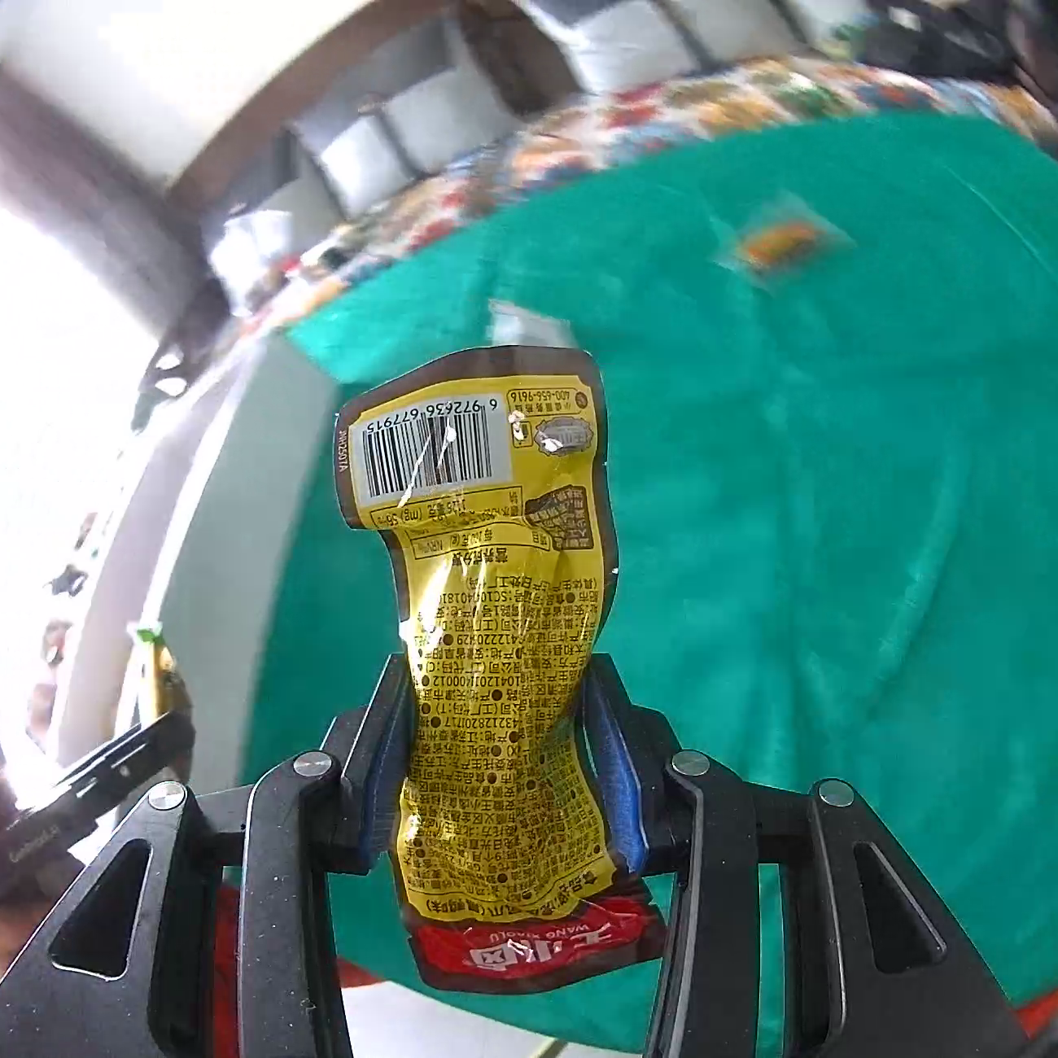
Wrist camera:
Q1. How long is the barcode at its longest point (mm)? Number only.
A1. 29

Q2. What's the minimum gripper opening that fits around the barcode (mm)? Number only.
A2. 16

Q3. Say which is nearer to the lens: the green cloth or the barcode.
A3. barcode

